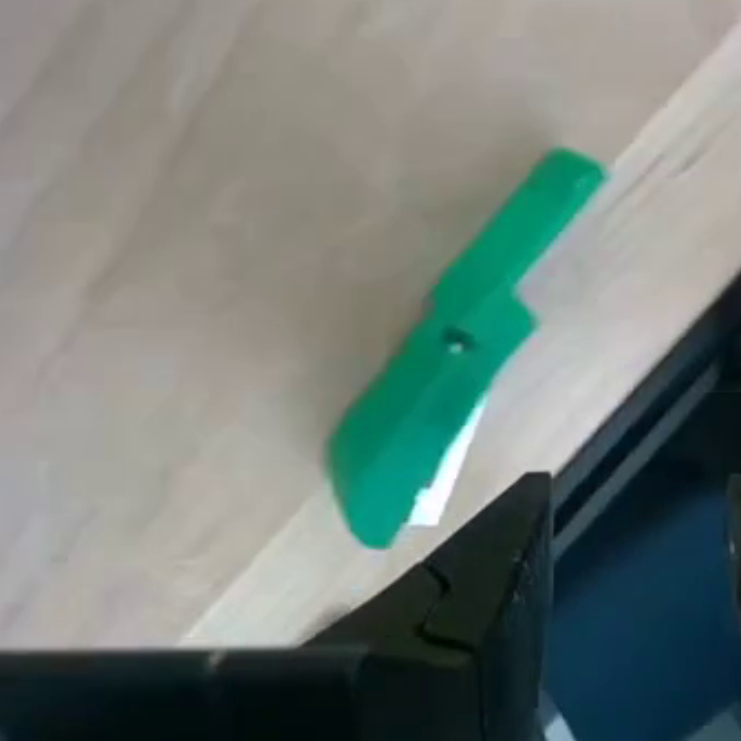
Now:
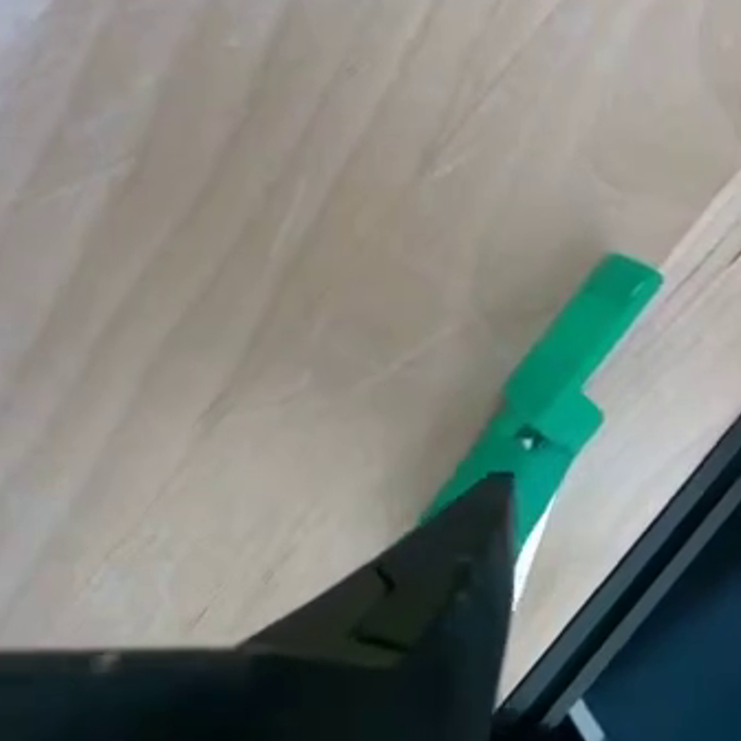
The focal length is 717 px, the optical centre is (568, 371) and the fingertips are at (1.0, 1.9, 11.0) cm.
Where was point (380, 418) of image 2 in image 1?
[292, 313]
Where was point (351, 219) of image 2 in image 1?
[260, 79]
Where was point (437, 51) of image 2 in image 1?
out of view
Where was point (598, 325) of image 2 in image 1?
[539, 223]
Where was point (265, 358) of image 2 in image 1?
[156, 237]
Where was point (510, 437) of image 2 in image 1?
[437, 342]
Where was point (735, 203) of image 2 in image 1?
[692, 105]
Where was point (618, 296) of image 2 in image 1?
[562, 192]
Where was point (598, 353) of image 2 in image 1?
[536, 252]
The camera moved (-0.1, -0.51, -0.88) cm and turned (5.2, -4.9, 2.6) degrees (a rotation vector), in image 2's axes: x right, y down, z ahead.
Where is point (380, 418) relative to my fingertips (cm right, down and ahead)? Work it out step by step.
In image 1: (292, 313)
Lens distortion: small
Corrected for the turn = (292, 313) rotated by (-5.2, 4.9, -2.6) degrees = (360, 390)
Disparity in y = 390 - 418 = -28 px
Pixels from centre = 390 - 371 = 19 px
Depth = (focal length · move down - pixels from centre · move ahead) / disparity = (717 · (-0.51) - 19 · (-0.88)) / (-28) = (-365.67 - (-16.72)) / (-28) = -348.95 / (-28) = 12.5 cm
Right of the camera = (x - centre x) · depth / focal length = (380 - 568) · 12.5 / 717 = -3.3 cm
Down from the camera = (y - centre y) · depth / focal length = (418 - 371) · 12.5 / 717 = 0.8 cm
Offset = (right, down, depth) - fingertips = (-3.3, 0.8, 12.5) - (1.0, 1.9, 11.0) = (-4.3, -1.1, 1.5) cm
Would closing now pinch that exact spot? no
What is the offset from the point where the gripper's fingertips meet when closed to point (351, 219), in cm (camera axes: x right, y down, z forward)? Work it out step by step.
In image 1: (260, 79)
Lens distortion: small
Corrected for the turn = (260, 79) rotated by (-5.2, 4.9, -2.6) degrees = (328, 172)
Disparity in y = 172 - 219 = -47 px
Pixels from centre = 172 - 371 = -199 px
Depth = (focal length · move down - pixels from centre · move ahead) / disparity = (717 · (-0.51) - (-199) · (-0.88)) / (-47) = (-365.67 - 175.12) / (-47) = -540.79 / (-47) = 11.5 cm
Right of the camera = (x - centre x) · depth / focal length = (351 - 568) · 11.5 / 717 = -3.5 cm
Down from the camera = (y - centre y) · depth / focal length = (219 - 371) · 11.5 / 717 = -2.4 cm
Offset = (right, down, depth) - fingertips = (-3.5, -2.4, 11.5) - (1.0, 1.9, 11.0) = (-4.5, -4.3, 0.5) cm
Would closing now pinch that exact spot? no
